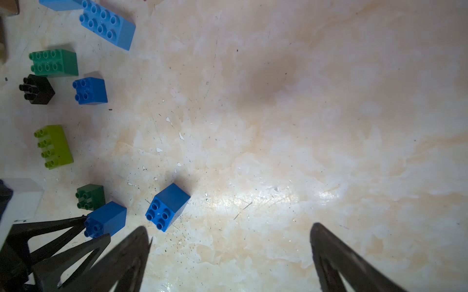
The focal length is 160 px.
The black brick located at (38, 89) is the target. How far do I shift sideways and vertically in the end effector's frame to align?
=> 29.9 cm left, then 4.1 cm up
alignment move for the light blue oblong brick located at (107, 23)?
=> 15.4 cm left, then 11.8 cm up
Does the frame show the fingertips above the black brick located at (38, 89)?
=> no
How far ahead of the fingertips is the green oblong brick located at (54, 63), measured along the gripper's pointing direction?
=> 18.9 cm
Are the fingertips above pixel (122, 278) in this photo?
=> yes
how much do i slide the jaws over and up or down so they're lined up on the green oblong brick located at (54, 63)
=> 25.1 cm left, then 7.5 cm up
